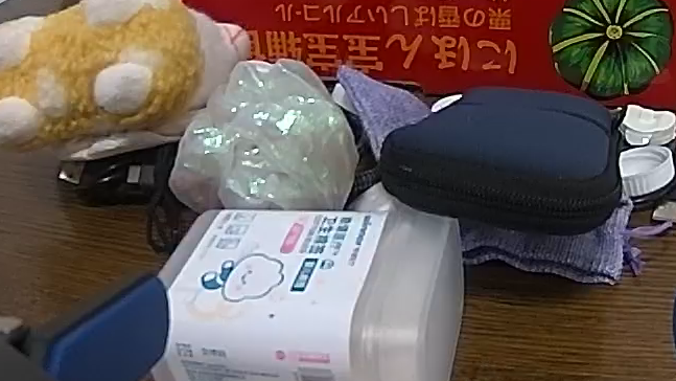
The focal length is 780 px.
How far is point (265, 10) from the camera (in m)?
0.399
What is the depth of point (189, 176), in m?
0.261
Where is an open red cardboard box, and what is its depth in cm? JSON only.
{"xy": [413, 26], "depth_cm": 38.4}
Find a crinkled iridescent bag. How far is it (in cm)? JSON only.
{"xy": [266, 141], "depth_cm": 25.1}
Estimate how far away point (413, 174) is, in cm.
22.6
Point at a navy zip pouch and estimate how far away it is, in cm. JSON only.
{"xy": [507, 173], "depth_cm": 21.8}
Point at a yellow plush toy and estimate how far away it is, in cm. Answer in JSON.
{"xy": [89, 68], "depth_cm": 27.9}
